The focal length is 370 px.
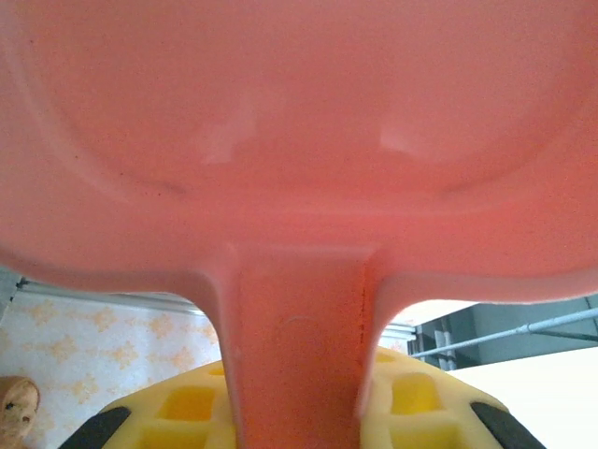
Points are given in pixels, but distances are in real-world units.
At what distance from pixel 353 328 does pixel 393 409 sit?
0.019m

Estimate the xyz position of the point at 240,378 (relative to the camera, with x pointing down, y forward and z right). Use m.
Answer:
(0.027, 0.066, -0.010)

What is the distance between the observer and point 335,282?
0.207 feet

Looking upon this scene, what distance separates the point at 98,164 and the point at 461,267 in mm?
77

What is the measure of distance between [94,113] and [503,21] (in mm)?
86

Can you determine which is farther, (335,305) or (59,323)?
(59,323)

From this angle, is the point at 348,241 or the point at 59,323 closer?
the point at 348,241

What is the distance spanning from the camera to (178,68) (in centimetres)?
7.6

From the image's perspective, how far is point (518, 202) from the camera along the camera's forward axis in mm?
75

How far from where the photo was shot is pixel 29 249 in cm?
6.2

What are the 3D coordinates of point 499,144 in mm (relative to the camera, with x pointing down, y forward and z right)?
(-17, 78, 44)

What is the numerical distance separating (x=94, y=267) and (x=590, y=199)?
89 mm

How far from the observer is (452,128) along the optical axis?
0.254 ft

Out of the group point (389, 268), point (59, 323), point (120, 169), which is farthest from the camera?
point (59, 323)

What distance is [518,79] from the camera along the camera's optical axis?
0.075 metres

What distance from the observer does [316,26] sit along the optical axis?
0.237 feet

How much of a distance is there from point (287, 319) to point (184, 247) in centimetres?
2.2

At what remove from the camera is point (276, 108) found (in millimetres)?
78

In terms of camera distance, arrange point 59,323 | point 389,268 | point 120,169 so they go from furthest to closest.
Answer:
point 59,323
point 120,169
point 389,268

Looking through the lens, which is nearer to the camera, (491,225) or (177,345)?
(491,225)

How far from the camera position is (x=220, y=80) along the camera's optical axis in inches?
3.01

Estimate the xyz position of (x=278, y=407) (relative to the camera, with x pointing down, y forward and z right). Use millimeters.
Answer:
(34, 68, -3)
